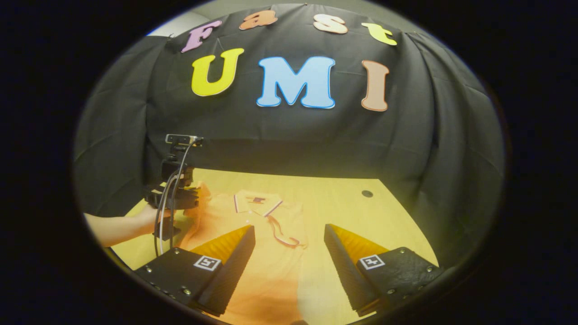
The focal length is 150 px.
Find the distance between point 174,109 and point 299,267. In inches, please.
38.8
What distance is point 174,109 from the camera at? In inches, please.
22.1
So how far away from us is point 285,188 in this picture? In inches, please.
22.7
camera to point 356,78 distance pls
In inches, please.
19.3
